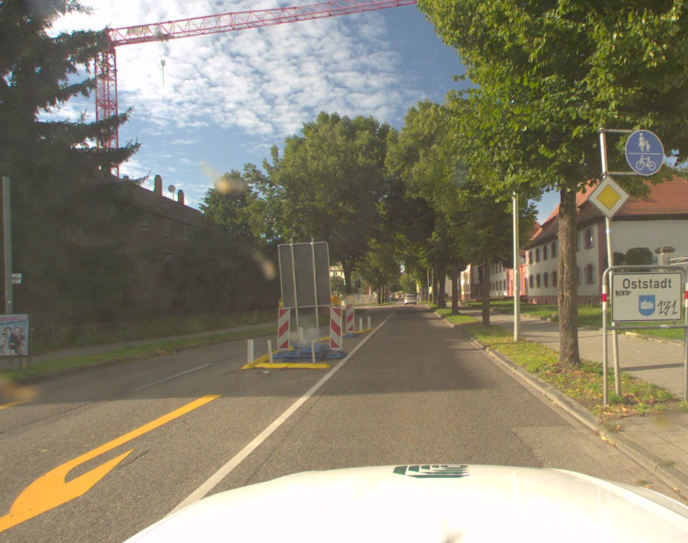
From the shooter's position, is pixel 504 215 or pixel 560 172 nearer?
pixel 560 172

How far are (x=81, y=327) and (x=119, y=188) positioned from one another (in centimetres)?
521

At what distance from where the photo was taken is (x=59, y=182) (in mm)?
19583

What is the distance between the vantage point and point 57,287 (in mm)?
18628

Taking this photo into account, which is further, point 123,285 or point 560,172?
point 123,285

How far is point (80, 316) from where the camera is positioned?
61.1 ft

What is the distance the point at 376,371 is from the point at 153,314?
14964 millimetres

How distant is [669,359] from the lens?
298 inches

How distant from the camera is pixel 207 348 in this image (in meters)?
15.3

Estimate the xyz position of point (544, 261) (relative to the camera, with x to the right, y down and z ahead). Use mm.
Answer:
(22877, -1173, 48486)

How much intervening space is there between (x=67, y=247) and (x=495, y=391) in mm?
19410

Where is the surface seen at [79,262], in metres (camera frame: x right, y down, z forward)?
(-10.04, -0.31, 20.08)

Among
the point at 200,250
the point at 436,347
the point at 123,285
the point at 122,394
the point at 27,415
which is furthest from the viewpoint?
the point at 200,250

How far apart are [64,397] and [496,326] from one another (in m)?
13.2

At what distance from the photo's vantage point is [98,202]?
1883 centimetres

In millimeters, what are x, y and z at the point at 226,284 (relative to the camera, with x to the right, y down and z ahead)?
(-9003, 1095, 39055)

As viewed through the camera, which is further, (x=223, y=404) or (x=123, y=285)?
(x=123, y=285)

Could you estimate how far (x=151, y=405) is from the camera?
275 inches

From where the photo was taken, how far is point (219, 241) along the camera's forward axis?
1547 inches

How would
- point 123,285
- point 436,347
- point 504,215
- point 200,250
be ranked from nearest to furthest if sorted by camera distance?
point 436,347 < point 504,215 < point 123,285 < point 200,250

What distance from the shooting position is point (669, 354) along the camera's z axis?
8.06m

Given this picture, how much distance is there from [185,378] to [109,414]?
2682 millimetres

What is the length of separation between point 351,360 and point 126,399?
16.7ft
